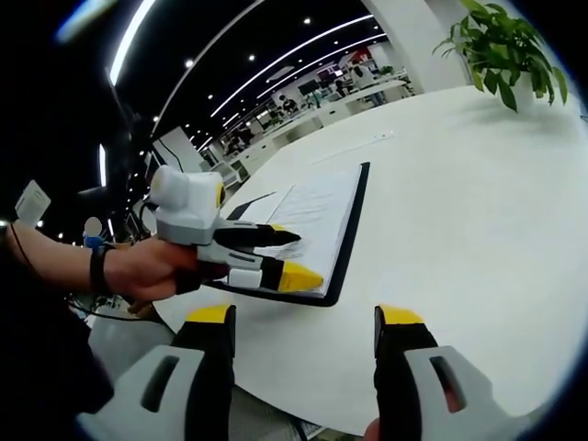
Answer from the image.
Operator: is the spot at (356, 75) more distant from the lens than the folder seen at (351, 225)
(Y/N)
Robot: Y
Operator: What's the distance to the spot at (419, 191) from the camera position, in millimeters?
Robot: 242 millimeters
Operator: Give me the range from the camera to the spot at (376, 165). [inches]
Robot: 14.5 inches
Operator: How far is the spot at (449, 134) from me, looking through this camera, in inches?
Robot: 11.9 inches
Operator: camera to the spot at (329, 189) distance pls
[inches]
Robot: 14.7 inches
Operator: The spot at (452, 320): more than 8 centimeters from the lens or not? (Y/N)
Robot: Y
